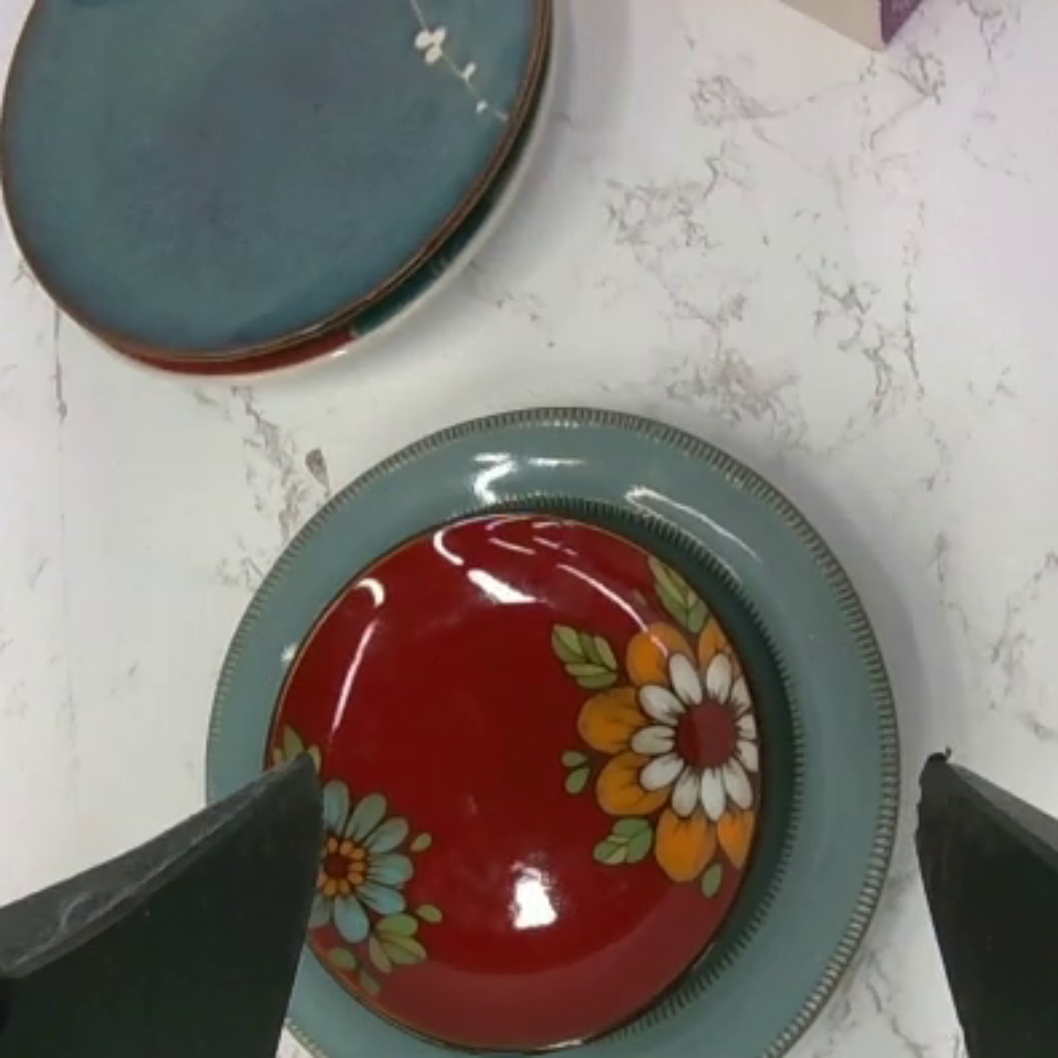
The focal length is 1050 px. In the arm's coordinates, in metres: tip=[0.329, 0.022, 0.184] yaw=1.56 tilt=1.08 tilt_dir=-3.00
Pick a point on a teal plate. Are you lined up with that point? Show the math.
Teal plate: at (644, 480)
Going straight down, the gripper lands at: (770, 820)
Offset right in the image ≈ -0.034 m
Offset up in the image ≈ 0.102 m
Image right, in the arm's axes = (cos(yaw), sin(yaw)) = (cos(1.56), sin(1.56)) = (0.011, 1.000)
Image up, in the arm's axes = (-sin(yaw), cos(yaw)) = (-1.000, 0.011)
Move = offset right * image right + offset up * image up = -0.034 * (0.011, 1.000) + 0.102 * (-1.000, 0.011) = (-0.102, -0.033) m
Target = tip + move = (0.329, 0.022) + (-0.102, -0.033) = (0.227, -0.011) m
Distance to move = sqrt((-0.102)^2 + (-0.033)^2) = 0.107 m
Lined up (within 0.02 m)? 0.107 >= 0.02, so no
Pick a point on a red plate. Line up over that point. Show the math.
Red plate: at (518, 703)
Going straight down, the gripper lands at: (770, 820)
Offset right in the image ≈ -0.077 m
Offset up in the image ≈ 0.037 m
Image right, in the arm's axes = (cos(yaw), sin(yaw)) = (cos(1.56), sin(1.56)) = (0.011, 1.000)
Image up, in the arm's axes = (-sin(yaw), cos(yaw)) = (-1.000, 0.011)
Move = offset right * image right + offset up * image up = -0.077 * (0.011, 1.000) + 0.037 * (-1.000, 0.011) = (-0.038, -0.077) m
Target = tip + move = (0.329, 0.022) + (-0.038, -0.077) = (0.291, -0.055) m
Distance to move = sqrt((-0.038)^2 + (-0.077)^2) = 0.086 m
Lined up before the move (within 0.02 m)? 0.086 >= 0.02, so no
